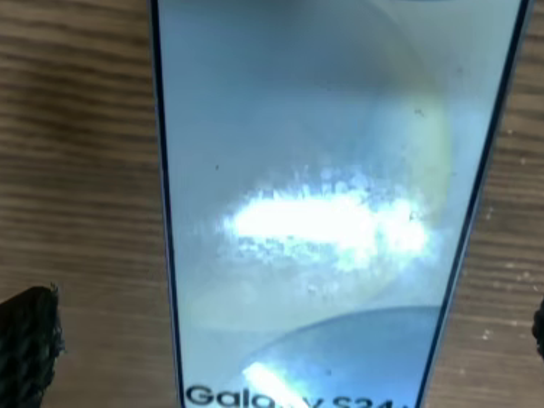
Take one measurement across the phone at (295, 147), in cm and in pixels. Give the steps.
Actual size ≈ 7.7 cm
Edges: (161, 147), (491, 147)
Apparent size = 491 − 161 = 330 px
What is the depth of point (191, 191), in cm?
11.7
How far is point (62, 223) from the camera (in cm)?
13.0
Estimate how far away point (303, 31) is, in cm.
9.8
